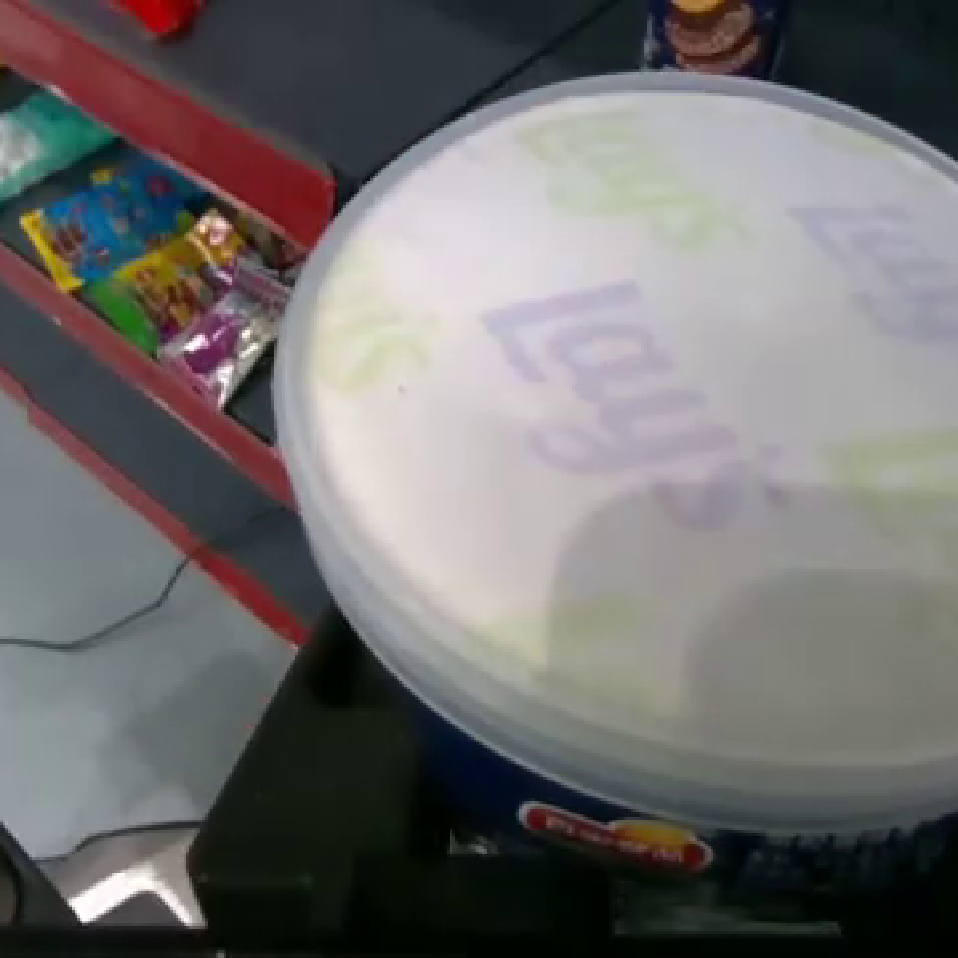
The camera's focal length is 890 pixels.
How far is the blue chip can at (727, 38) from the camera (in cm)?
39.9
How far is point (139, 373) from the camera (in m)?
0.916
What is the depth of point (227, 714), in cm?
122.6
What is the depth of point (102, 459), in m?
1.297
